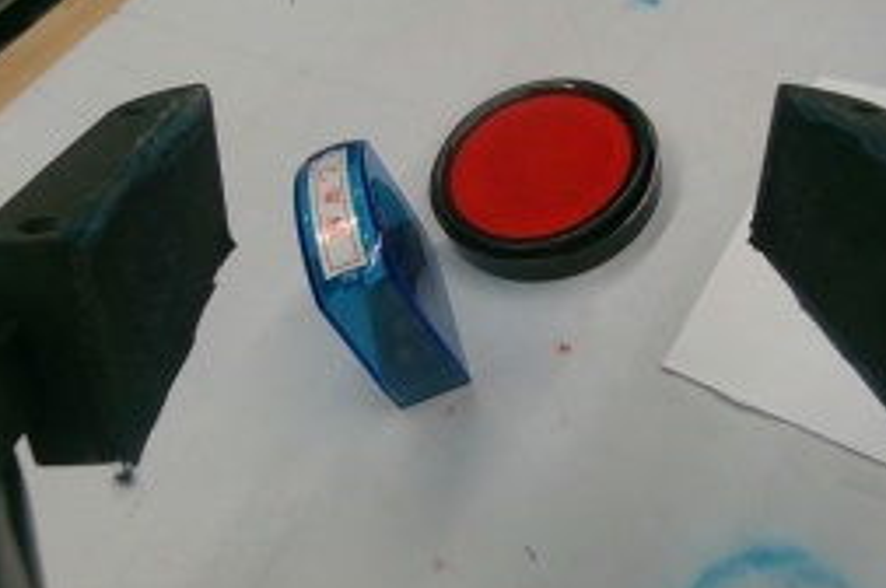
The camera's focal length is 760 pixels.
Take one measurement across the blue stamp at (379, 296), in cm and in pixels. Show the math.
Physical span ≈ 7.0 cm
Edges: (327, 147), (416, 402)
Span in pixels = √((416 − 327)² + (402 − 147)²) = 270 px
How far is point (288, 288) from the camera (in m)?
0.243
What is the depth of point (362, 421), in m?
0.206
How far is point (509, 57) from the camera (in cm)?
28.0
